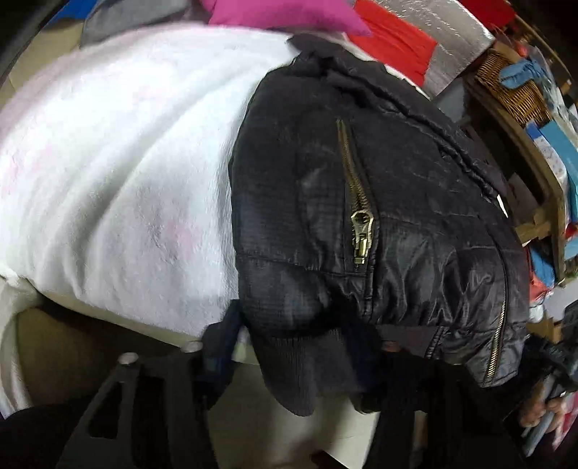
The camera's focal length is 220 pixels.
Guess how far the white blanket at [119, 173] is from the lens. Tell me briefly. Maybe 121 millimetres.
